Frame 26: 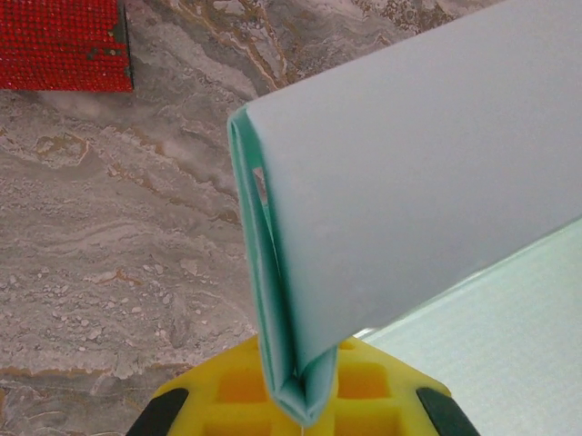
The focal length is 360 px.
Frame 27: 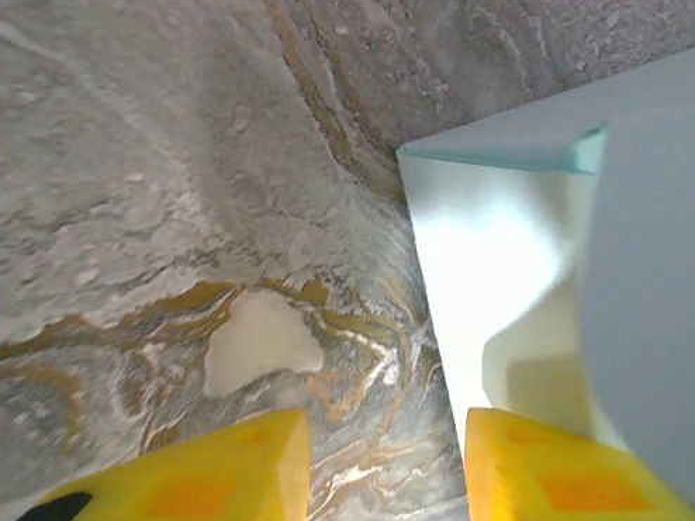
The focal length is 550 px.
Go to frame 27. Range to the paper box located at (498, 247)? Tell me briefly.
I'd say 7.8 cm.

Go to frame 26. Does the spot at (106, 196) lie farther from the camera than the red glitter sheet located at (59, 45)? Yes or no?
Yes.

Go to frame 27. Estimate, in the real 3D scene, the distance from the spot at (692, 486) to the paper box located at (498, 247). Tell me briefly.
The distance is about 3.7 cm.

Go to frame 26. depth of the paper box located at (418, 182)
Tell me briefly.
Depth: 5.3 cm.

